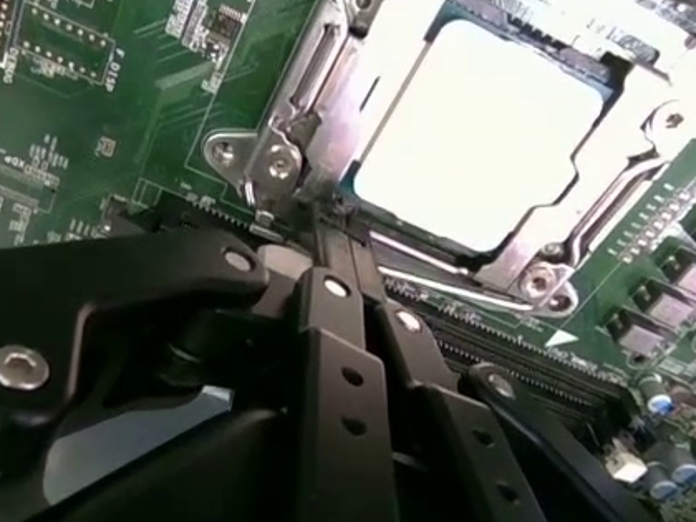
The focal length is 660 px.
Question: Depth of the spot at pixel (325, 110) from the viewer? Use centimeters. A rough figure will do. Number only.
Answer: 14

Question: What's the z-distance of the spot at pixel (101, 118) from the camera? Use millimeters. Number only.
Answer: 146

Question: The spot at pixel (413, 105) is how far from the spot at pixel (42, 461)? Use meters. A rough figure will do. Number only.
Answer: 0.10

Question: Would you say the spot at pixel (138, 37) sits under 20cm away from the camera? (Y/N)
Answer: Y

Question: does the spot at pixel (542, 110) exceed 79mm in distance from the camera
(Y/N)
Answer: Y

